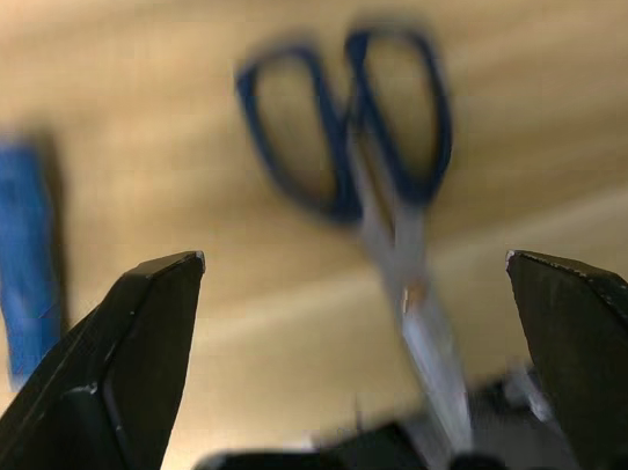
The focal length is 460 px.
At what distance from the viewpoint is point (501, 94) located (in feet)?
0.650

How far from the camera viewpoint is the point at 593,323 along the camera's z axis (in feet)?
0.244

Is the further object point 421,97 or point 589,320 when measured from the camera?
point 421,97

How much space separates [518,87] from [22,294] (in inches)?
8.78

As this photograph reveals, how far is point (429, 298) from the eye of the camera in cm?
18.9

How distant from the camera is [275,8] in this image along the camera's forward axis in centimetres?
20.0

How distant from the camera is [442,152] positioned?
195mm

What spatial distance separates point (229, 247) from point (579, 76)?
0.565ft

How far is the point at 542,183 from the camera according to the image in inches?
7.72

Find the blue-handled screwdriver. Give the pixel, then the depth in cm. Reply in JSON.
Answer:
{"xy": [22, 254], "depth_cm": 17.9}

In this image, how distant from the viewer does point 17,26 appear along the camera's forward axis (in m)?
0.196

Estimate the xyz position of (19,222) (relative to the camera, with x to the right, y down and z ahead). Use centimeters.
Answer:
(-11.6, -0.5, 17.9)

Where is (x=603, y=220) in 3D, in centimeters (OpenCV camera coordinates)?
(12.6, -0.6, 19.6)

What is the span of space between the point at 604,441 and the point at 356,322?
0.394 ft

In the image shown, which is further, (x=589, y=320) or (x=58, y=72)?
(x=58, y=72)

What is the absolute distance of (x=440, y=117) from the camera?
0.647ft

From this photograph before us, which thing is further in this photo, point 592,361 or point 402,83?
point 402,83

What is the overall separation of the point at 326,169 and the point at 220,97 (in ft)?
0.180
